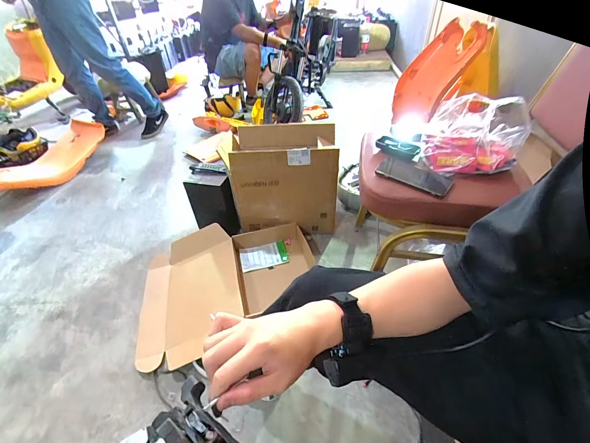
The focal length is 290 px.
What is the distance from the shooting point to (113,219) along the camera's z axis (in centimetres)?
141.0

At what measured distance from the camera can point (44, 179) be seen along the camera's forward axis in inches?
63.59

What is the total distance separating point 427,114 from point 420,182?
0.850 m

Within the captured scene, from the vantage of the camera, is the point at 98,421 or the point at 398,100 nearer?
the point at 98,421

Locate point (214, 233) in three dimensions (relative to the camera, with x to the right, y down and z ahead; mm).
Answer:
(-323, 46, 1168)

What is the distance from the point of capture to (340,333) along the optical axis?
13.04 inches

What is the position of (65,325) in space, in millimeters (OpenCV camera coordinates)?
(-758, 345, 966)

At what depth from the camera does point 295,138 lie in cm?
119.3

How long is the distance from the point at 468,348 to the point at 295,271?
810mm

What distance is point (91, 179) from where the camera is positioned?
1.721m

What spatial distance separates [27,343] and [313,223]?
1.039 m

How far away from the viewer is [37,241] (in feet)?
4.257

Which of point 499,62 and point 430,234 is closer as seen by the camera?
point 430,234

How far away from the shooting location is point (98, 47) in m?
1.561

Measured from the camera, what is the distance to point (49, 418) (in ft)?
2.489

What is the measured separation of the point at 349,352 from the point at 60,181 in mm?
1970

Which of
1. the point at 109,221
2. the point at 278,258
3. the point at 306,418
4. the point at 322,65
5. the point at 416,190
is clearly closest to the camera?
the point at 416,190

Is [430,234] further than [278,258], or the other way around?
[278,258]

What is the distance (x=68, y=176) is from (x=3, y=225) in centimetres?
39.7

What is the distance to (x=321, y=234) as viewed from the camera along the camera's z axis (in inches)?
49.87

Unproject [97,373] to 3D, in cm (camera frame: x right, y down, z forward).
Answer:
(-57.5, 44.2, 84.8)

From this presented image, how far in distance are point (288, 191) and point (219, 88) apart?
188.7 cm

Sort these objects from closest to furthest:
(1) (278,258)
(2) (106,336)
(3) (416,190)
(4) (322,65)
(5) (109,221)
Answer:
(3) (416,190) < (2) (106,336) < (1) (278,258) < (5) (109,221) < (4) (322,65)
